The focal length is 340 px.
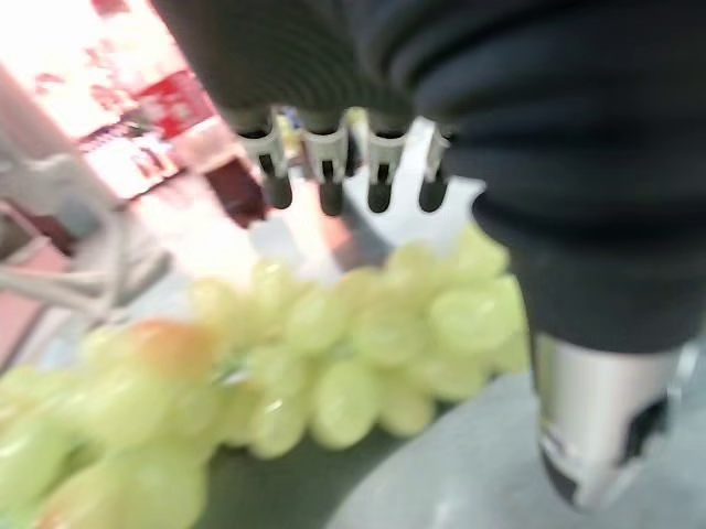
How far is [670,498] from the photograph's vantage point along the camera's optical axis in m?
0.091

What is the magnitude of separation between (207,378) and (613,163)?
0.124 metres

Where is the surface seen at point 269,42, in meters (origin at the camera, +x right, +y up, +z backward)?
(-0.018, 0.048, -0.070)

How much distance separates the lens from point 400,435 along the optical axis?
0.127 meters

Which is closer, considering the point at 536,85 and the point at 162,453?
the point at 536,85

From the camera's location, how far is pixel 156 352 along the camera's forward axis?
11.1cm

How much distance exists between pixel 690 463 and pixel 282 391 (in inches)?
4.76

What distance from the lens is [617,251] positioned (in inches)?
1.84

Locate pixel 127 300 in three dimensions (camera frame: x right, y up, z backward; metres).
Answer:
(-0.224, -0.015, -0.336)

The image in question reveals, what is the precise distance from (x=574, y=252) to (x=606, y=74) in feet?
0.072

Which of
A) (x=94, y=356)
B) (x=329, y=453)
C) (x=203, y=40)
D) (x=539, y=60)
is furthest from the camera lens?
(x=329, y=453)

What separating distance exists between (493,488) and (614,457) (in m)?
0.051

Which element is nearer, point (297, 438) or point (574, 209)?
point (574, 209)

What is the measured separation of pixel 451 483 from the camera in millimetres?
114

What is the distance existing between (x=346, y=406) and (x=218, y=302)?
0.060 m

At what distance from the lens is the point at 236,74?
0.080 metres

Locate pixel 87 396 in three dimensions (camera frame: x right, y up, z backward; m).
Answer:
(-0.079, -0.032, -0.101)

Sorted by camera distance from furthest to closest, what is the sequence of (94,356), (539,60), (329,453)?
(329,453) > (94,356) > (539,60)

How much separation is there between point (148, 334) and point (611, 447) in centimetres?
12.6

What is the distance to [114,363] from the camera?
0.346ft

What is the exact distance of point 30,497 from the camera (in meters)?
0.108

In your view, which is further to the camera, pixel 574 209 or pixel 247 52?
pixel 247 52

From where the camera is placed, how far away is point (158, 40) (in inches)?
11.46
